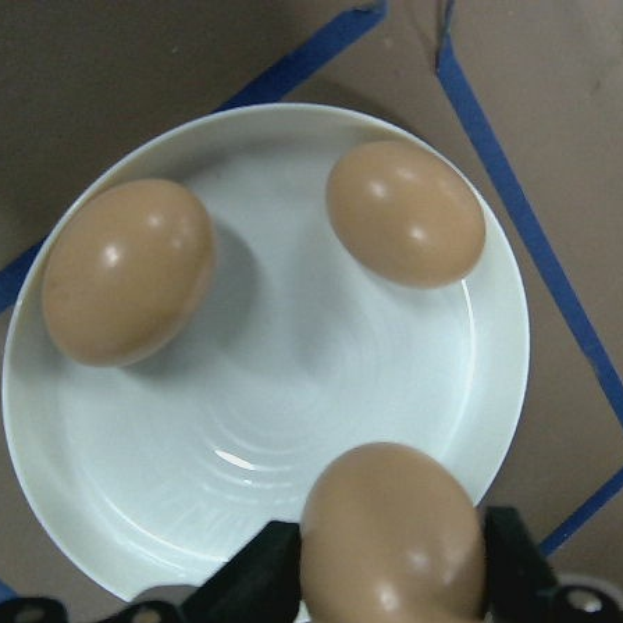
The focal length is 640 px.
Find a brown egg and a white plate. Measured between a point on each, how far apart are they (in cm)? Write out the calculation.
Brown egg: at (394, 549), depth ≈ 12.9 cm
White plate: at (152, 460), depth ≈ 22.4 cm
Offset in the image plane ≈ 7.4 cm
Depth offset = 22.4 - 12.9 = 9.5 cm
Distance = √(offset in the image plane² + depth offset²) = √(7.4² + 9.5²) = 12.0 cm
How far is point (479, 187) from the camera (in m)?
0.245
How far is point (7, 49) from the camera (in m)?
0.185
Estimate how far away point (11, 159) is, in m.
0.193
